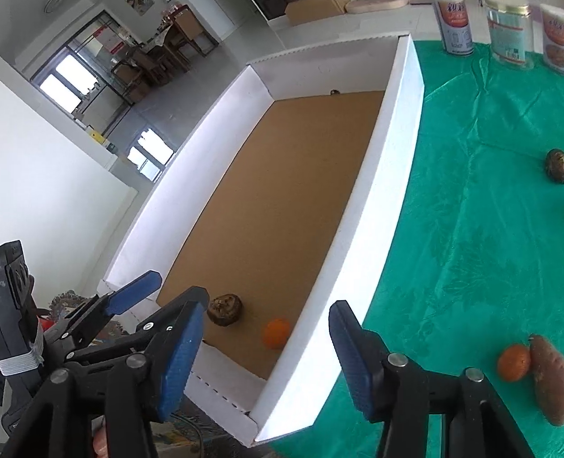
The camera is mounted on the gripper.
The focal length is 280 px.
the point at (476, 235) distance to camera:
22.2 centimeters
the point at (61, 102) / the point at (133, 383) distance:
569.1 centimeters
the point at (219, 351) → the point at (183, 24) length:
435.8 centimeters
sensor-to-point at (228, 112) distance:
43.8 centimeters
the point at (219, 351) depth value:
28.6 centimeters
